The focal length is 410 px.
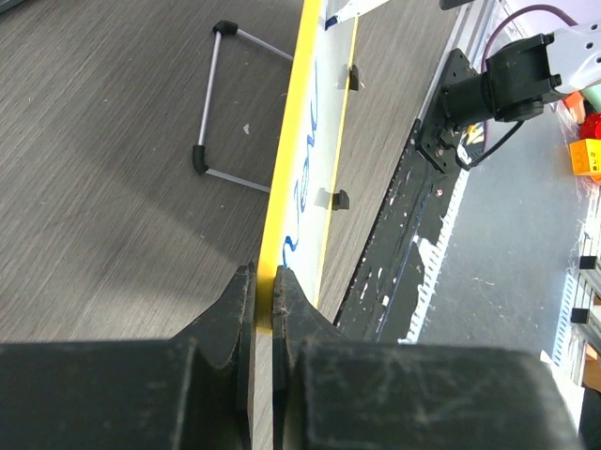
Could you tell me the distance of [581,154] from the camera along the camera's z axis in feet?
2.743

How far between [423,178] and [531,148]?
32.8 centimetres

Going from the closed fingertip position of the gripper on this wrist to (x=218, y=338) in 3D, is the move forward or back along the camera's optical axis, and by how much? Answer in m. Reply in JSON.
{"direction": "back", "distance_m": 0.069}

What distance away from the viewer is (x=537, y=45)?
47.0cm

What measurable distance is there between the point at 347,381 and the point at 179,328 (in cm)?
32.9

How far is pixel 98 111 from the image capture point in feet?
1.023

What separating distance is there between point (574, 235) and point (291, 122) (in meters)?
0.872

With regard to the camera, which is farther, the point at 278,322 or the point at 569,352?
the point at 569,352

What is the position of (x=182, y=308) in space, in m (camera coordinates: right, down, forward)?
(-0.101, 0.072, 0.338)

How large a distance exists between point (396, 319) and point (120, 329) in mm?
319

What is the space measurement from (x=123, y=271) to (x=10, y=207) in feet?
0.299

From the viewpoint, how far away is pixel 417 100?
56.9cm

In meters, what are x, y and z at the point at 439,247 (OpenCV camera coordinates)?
(0.186, 0.030, 0.561)

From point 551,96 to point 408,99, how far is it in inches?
6.34

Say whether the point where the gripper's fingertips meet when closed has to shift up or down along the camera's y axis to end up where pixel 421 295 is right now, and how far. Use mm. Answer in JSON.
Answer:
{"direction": "down", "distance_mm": 71}

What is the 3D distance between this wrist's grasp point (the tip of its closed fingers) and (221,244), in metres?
0.225

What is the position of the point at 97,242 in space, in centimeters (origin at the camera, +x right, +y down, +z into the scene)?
(-15.7, 1.3, 30.2)

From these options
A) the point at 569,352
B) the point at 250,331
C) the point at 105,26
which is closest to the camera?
the point at 250,331

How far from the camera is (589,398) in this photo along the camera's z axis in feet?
2.949

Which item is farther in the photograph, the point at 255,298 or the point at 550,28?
the point at 550,28

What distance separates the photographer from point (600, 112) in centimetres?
88.3

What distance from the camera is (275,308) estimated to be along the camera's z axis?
10.3cm

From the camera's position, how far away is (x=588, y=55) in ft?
1.444

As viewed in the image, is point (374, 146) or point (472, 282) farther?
point (472, 282)

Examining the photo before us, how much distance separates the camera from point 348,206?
469 millimetres

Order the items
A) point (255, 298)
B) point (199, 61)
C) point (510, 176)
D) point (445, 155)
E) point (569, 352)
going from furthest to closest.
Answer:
point (569, 352) > point (510, 176) > point (445, 155) > point (199, 61) > point (255, 298)

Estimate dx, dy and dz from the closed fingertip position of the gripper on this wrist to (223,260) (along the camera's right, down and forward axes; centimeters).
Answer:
(-5.6, 1.3, 21.7)
